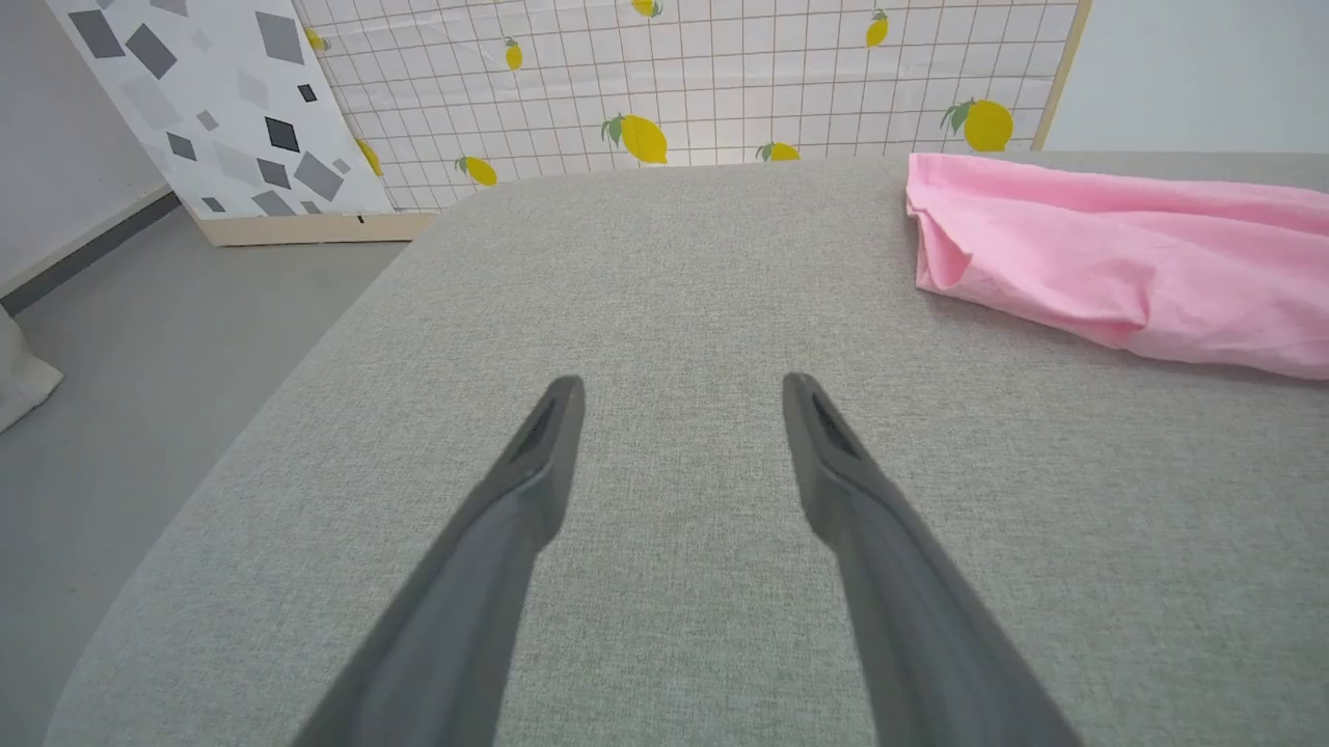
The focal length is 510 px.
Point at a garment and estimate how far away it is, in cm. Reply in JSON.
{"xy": [1174, 268], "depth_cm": 20.9}
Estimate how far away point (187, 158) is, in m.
1.072
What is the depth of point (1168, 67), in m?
0.875
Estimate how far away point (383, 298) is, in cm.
35.9
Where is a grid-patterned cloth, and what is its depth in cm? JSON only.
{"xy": [744, 74], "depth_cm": 82.7}
